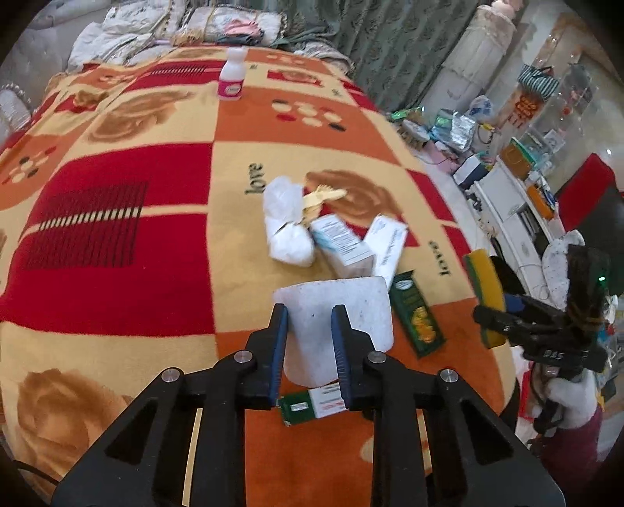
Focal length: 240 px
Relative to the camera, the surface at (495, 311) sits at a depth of 17.4 centimeters.
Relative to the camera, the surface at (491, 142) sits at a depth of 156.3 centimeters.
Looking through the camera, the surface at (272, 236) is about 23.6 centimeters away.
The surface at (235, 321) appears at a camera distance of 20.1 centimeters.
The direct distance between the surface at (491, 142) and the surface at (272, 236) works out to 240.8 centimeters.
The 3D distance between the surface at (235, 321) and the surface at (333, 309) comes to 11.8 centimeters.
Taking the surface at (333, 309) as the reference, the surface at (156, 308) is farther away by 6.3 centimeters.
